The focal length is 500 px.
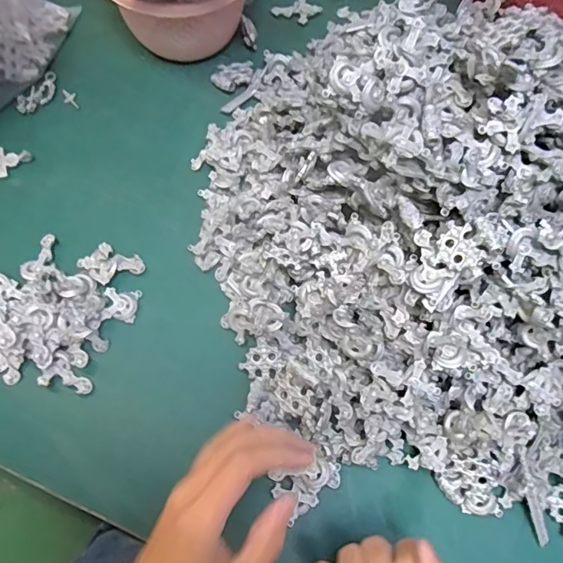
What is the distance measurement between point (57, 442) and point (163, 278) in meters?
0.154

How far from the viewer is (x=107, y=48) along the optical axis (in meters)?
0.523

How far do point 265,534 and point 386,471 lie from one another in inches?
5.98

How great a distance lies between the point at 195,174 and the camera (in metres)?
0.474

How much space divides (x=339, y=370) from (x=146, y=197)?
0.239 m

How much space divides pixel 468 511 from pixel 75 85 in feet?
1.701

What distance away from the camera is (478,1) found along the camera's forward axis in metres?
0.546

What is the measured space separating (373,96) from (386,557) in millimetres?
295

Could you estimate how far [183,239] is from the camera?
44.6cm

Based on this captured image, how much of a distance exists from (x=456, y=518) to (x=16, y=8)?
0.593 metres

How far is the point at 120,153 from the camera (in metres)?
0.480

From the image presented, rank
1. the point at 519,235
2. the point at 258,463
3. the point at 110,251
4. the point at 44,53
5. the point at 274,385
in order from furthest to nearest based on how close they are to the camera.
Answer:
the point at 44,53 → the point at 110,251 → the point at 274,385 → the point at 519,235 → the point at 258,463

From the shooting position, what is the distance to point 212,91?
50.9cm

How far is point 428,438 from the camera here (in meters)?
0.366

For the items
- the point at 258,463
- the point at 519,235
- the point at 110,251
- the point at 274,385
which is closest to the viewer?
the point at 258,463

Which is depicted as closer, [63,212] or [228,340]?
[228,340]

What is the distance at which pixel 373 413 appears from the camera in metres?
0.353

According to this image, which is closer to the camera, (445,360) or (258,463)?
(258,463)

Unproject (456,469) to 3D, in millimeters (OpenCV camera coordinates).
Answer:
(129, 138, 363)

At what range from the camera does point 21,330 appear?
378 millimetres

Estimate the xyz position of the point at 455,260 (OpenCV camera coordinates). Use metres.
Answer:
(0.116, -0.014, 0.337)

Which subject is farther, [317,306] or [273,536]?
[317,306]

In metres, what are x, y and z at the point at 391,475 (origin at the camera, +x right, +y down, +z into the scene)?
(0.084, 0.148, 0.375)
